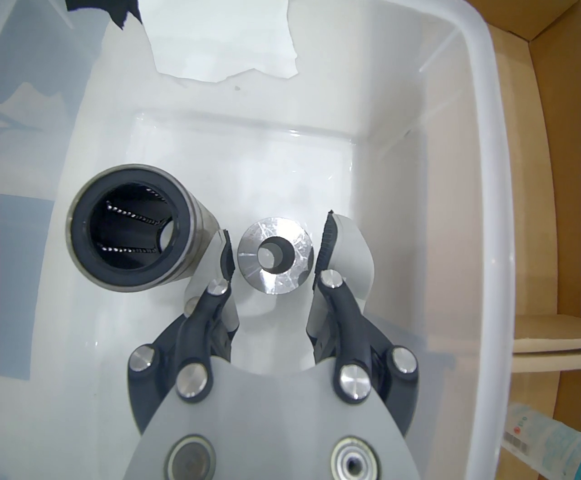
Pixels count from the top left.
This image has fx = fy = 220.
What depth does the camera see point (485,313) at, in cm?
6.7

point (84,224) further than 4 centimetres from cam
yes

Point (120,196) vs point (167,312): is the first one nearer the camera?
yes

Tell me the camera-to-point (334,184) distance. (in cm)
17.0

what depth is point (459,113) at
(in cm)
8.4

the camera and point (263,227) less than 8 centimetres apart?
no

